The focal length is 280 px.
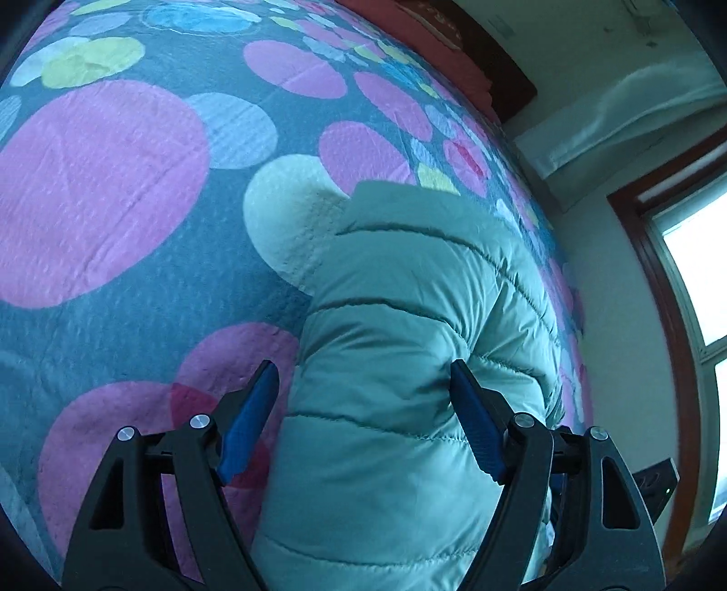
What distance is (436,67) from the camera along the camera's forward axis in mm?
874

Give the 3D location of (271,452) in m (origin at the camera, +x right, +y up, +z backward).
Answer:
(-0.043, -0.074, -0.110)

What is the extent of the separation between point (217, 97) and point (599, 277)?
967mm

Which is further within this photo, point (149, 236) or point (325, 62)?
point (325, 62)

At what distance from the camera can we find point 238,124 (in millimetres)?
162

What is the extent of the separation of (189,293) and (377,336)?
8.9 cm

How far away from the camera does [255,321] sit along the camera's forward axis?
0.13 m

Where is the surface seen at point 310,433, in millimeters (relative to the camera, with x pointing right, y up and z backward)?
(-20, -51, -92)

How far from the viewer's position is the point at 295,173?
182 mm

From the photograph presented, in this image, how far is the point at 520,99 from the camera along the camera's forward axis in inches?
48.15

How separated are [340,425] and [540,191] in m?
1.22

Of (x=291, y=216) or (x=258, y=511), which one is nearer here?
(x=258, y=511)

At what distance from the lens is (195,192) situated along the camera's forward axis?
0.13m

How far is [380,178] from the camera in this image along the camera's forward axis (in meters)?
0.24

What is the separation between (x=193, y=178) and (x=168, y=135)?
0.138 feet

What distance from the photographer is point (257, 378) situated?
9.3 cm

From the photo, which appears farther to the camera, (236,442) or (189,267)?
(189,267)

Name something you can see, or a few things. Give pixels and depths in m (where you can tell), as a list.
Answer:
- circle-patterned bedspread (114,191)
- dark headboard (495,59)
- mint-green puffer jacket (400,296): 0.113 m
